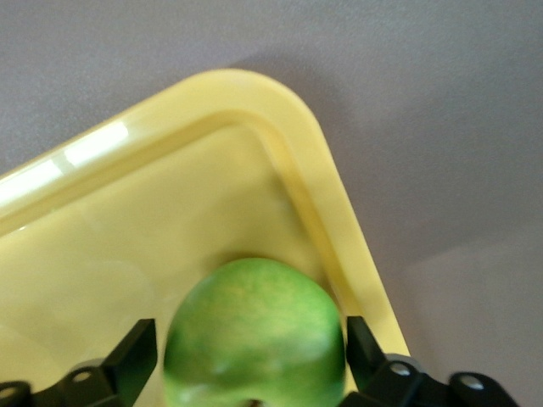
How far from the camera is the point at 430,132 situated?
153 millimetres

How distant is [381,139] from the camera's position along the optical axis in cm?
15.3

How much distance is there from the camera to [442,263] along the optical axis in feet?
0.601

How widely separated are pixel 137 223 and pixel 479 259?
18.7 cm

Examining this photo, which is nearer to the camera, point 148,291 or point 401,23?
point 401,23

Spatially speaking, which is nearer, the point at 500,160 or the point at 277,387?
the point at 277,387

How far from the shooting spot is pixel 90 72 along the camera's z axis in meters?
0.138

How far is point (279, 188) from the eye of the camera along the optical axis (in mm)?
160

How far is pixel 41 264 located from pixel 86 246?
0.096 feet

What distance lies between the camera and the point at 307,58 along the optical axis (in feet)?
0.453

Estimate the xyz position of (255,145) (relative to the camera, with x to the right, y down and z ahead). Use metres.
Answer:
(-0.008, -0.027, 0.150)

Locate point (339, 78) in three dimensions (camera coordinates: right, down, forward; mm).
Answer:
(29, -55, 142)

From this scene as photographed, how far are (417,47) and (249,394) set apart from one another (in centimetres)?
15.4

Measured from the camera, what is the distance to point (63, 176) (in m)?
0.131

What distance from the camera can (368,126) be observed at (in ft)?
0.495

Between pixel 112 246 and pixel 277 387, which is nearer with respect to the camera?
pixel 277 387

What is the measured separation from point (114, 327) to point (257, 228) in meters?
0.110

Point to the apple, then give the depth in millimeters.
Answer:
(255, 331), 122 millimeters
